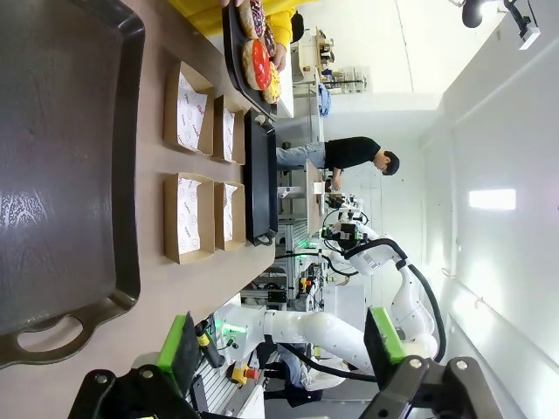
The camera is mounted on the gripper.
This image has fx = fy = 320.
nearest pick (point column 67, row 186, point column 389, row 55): point column 67, row 186
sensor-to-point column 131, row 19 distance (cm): 34
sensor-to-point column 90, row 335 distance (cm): 27
